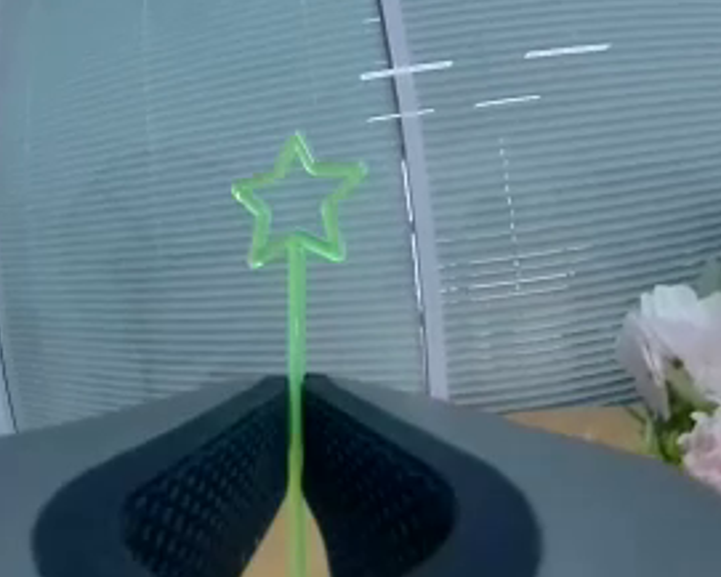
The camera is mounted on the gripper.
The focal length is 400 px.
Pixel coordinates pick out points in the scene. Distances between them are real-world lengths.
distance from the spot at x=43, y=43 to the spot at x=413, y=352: 45.8 inches
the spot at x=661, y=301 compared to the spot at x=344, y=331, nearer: the spot at x=661, y=301
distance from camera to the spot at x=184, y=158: 29.2 inches
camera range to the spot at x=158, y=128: 28.9 inches
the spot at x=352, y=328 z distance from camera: 30.9 inches
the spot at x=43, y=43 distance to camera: 27.7 inches
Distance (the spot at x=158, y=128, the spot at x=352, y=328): 22.8 inches
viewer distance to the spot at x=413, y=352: 30.9 inches
